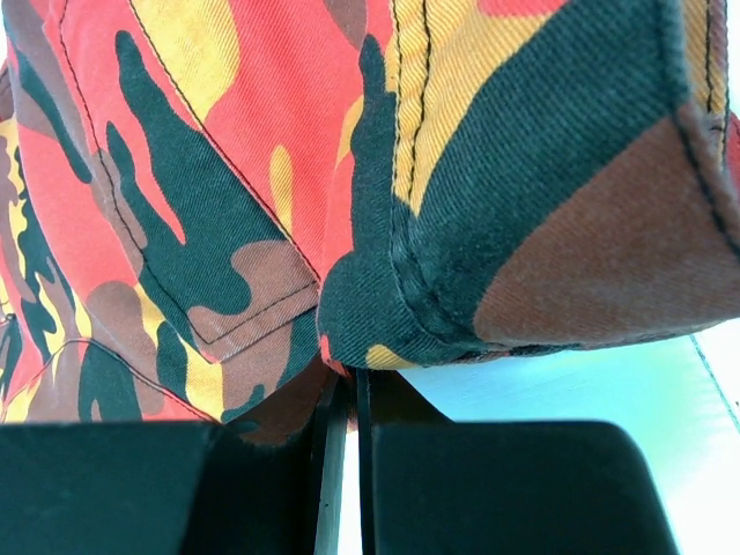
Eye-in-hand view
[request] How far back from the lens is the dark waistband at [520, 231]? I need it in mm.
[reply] Somewhere near 71 mm.
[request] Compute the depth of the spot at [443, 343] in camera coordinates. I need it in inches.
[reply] Looks like 3.5 in.
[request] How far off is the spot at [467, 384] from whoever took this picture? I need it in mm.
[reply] Roughly 154 mm.
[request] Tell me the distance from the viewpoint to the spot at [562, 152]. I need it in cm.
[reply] Roughly 6.5 cm.
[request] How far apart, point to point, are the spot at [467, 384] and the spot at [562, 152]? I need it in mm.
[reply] Just about 104 mm.
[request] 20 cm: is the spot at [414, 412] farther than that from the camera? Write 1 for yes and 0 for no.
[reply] 0
